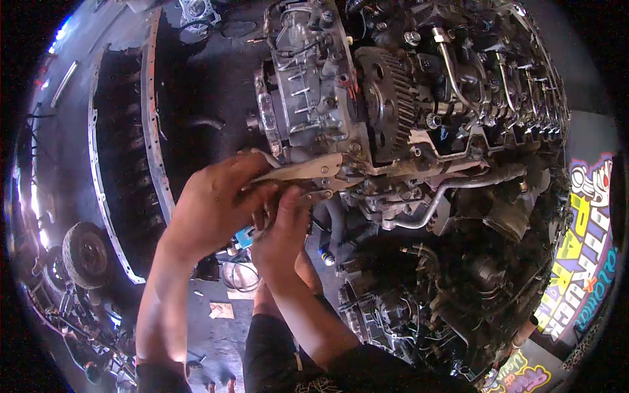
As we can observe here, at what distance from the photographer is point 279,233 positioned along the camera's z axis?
230mm

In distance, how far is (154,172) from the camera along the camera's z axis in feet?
1.396

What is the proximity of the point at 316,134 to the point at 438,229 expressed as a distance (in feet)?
1.772

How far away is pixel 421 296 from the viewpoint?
68.0cm

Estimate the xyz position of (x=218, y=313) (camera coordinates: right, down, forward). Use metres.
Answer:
(-0.663, 0.746, 1.067)

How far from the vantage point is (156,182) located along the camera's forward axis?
0.429 metres

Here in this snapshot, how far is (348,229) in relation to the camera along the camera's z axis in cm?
123.5

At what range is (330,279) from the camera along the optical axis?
124.2 cm

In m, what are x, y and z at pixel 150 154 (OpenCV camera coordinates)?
(-0.476, -0.132, 0.410)

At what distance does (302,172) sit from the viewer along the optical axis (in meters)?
0.229

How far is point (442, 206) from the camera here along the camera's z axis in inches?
23.18

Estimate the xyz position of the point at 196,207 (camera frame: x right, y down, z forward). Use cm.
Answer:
(-11.7, 0.6, 16.8)

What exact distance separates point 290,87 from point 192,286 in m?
1.295

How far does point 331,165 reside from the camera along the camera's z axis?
23.5 cm
